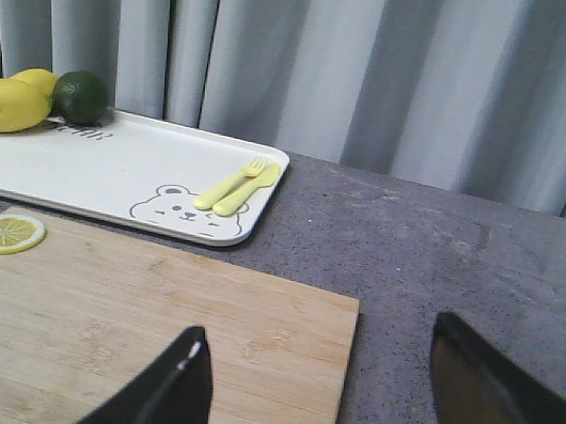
To be level with the cutting board @ (77,310), the gripper must still advance 22.9 cm.
Seen from the wrist camera, the cutting board @ (77,310) is offset from the fingertips by 17.3 cm to the left.
